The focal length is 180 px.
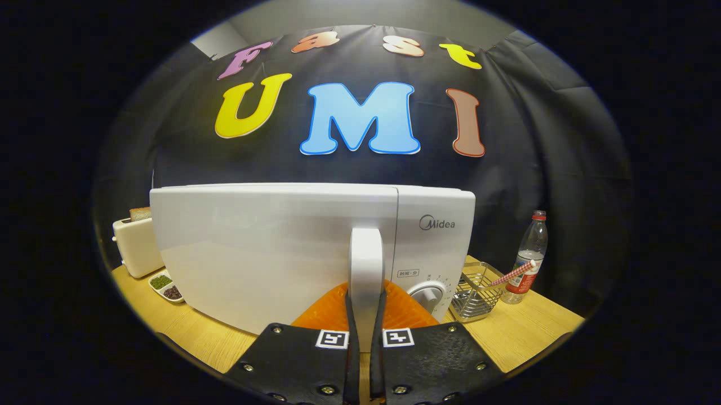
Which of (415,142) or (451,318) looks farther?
(415,142)

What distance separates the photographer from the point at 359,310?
4.20 inches

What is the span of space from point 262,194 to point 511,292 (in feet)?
1.35

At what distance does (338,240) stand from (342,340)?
80 millimetres

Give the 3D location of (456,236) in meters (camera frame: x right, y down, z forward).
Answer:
(0.074, 0.025, 0.137)

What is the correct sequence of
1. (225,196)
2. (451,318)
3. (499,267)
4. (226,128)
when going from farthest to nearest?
(499,267), (226,128), (451,318), (225,196)

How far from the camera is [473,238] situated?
550 millimetres

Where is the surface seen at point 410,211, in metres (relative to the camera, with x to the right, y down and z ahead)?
(0.032, 0.002, 0.130)

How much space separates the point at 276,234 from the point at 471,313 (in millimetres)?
314

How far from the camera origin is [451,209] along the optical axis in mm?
134

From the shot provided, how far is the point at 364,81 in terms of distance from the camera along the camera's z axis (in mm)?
448

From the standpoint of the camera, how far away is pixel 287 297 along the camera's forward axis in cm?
13.4

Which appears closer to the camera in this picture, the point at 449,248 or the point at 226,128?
the point at 449,248

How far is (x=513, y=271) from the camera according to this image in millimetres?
197

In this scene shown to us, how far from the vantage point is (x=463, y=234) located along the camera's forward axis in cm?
13.8

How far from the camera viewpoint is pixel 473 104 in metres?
0.48

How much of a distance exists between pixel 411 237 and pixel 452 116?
0.56 m

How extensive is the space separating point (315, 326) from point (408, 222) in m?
0.10

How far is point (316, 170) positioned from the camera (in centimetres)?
48.2

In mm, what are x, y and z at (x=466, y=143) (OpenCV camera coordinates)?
(326, -247, 496)

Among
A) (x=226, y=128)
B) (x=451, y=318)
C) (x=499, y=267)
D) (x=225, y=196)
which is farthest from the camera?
(x=499, y=267)

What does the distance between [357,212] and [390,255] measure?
0.146 ft

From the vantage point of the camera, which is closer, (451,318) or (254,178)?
(451,318)
